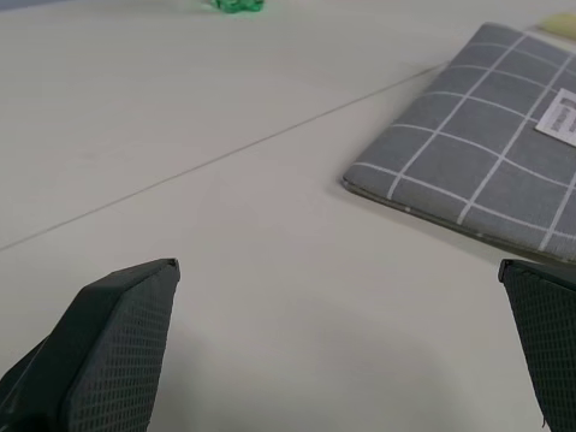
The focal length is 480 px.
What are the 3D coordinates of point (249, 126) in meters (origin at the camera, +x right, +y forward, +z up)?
(-0.023, 0.290, 0.054)

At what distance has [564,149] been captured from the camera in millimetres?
235

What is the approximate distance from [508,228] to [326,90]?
18.0 cm

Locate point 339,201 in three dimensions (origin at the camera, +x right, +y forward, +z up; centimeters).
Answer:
(2.5, 22.9, 0.7)

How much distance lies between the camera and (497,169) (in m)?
0.223

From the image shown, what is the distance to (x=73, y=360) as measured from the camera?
6.2 cm

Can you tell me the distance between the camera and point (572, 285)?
0.076 meters

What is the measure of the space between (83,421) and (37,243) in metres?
0.163

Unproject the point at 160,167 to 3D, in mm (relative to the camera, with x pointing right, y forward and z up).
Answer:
(-67, 250, 25)

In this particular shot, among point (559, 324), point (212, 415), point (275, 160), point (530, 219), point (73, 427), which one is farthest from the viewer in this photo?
point (275, 160)

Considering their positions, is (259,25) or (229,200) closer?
(229,200)

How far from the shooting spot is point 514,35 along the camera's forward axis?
32.6 centimetres

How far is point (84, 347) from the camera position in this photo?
0.210 feet

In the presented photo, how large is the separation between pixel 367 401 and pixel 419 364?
0.022 metres

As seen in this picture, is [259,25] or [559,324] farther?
[259,25]

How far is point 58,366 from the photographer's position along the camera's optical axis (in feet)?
0.202

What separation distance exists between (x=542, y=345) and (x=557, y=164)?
6.84 inches

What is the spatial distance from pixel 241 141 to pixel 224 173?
0.036m

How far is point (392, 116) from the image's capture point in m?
0.304

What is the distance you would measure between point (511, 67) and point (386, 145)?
4.42 inches

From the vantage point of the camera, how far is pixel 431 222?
0.217 metres

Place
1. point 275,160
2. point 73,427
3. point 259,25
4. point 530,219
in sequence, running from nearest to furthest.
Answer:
point 73,427
point 530,219
point 275,160
point 259,25

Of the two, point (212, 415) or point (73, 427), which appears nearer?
point (73, 427)
